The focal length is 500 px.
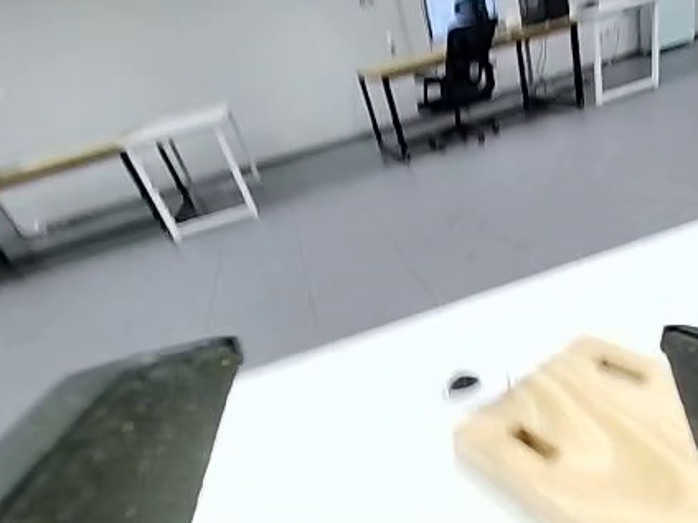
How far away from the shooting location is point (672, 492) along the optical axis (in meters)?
0.225

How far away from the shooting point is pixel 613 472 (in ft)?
0.808

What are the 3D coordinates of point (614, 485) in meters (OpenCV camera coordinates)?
(0.142, 0.119, 0.240)

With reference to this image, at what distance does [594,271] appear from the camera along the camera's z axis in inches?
17.69

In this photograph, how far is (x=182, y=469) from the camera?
0.251 feet

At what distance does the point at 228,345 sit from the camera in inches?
3.82

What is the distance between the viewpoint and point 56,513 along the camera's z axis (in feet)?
0.185

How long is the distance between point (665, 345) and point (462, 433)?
9.93 inches

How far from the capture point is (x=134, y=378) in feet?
0.232

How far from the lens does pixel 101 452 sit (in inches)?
2.46

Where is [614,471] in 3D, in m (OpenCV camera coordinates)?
(0.146, 0.115, 0.247)
